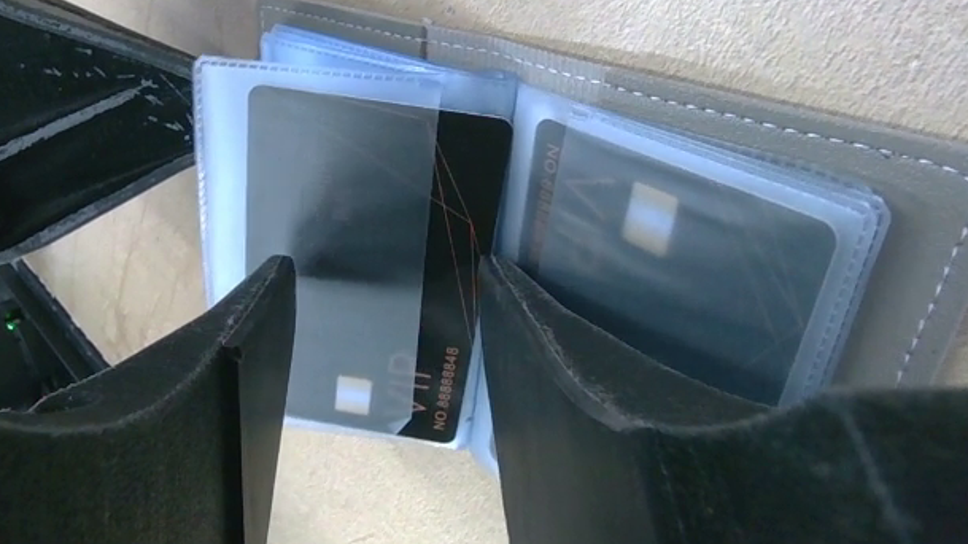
If the camera swivels sideways, in which direction, right or left, does the black VIP card seen at x=681, y=261 get centred before it is lost?
right
With pixel x increasing to the right, is the image centre's x minus the black VIP card seen at x=681, y=261's x-coordinate negative or positive?
negative
